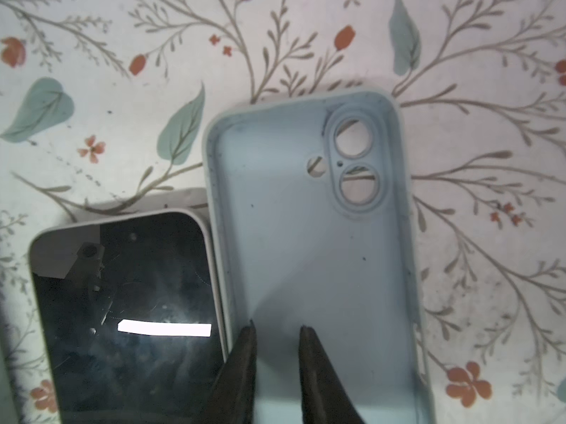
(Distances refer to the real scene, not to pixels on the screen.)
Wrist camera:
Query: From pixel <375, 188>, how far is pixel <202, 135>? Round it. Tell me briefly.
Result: 7 centimetres
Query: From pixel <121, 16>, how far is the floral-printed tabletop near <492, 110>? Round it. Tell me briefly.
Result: 16 centimetres
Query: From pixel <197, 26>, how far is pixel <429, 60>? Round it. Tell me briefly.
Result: 9 centimetres
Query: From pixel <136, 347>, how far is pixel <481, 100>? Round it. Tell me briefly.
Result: 17 centimetres
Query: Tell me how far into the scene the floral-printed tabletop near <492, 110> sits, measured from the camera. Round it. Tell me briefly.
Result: I'd estimate 10 centimetres.
